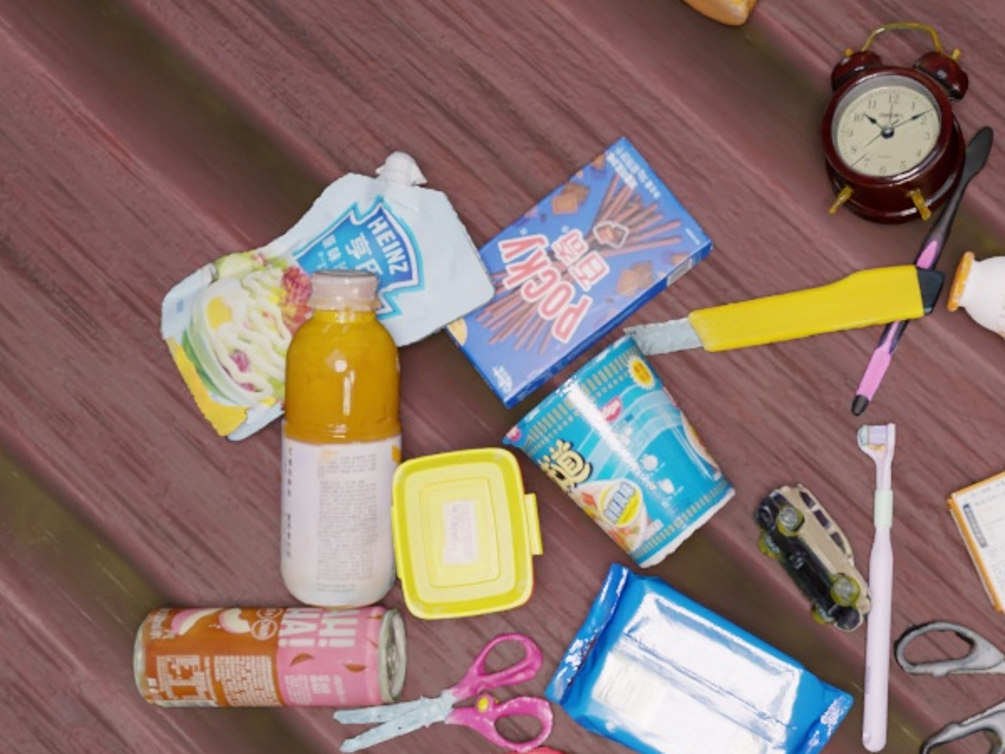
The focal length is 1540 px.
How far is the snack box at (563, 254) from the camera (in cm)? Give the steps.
Edge pixels: (463, 354), (670, 191)
True size across the view: about 15.8 cm
Size in pixels = sqrt((670 - 463)^2 + (354 - 191)^2) = 263 px
Distance = focal length * true size / size in pixels = 1540 * 15.8 / 263 = 92.5 cm
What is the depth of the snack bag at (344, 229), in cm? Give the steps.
Edge pixels: (179, 372), (459, 218)
True size across the view: about 19.0 cm
Size in pixels = sqrt((459 - 179)^2 + (372 - 218)^2) = 320 px
Distance = focal length * true size / size in pixels = 1540 * 19.0 / 320 = 91.4 cm
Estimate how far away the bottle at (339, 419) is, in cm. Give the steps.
Edge pixels: (346, 271), (337, 607)
True size across the view: about 19.1 cm
Size in pixels = sqrt((346 - 337)^2 + (607 - 271)^2) = 336 px
Distance = focal length * true size / size in pixels = 1540 * 19.1 / 336 = 87.5 cm
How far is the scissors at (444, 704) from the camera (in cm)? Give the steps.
Edge pixels: (339, 747), (550, 709)
True size across the view: about 12.6 cm
Size in pixels = sqrt((550 - 339)^2 + (747 - 709)^2) = 214 px
Distance = focal length * true size / size in pixels = 1540 * 12.6 / 214 = 90.7 cm
